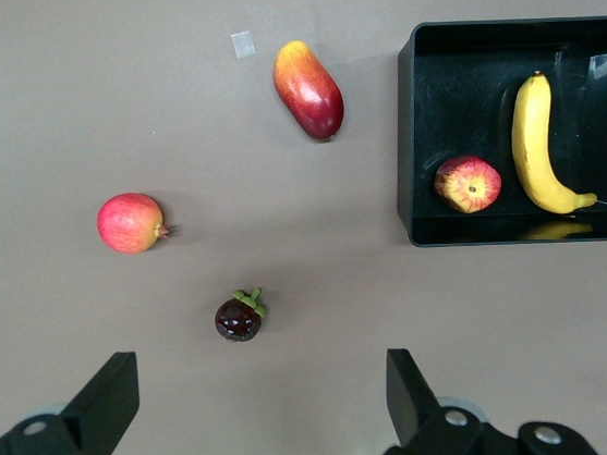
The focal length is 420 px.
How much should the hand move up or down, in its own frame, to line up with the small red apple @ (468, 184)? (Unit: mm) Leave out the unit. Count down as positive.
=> -52
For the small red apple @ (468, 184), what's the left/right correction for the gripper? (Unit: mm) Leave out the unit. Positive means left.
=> -220
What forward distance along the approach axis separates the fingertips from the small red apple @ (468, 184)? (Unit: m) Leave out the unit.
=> 0.343
